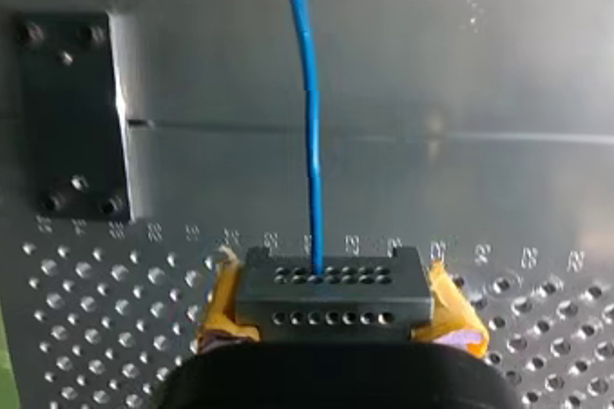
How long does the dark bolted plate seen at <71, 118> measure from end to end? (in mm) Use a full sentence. The physical length of the dark bolted plate seen at <71, 118> comes to roughly 95 millimeters.
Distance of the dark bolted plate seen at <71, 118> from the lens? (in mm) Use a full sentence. The camera depth at the dark bolted plate seen at <71, 118> is 257 millimeters.
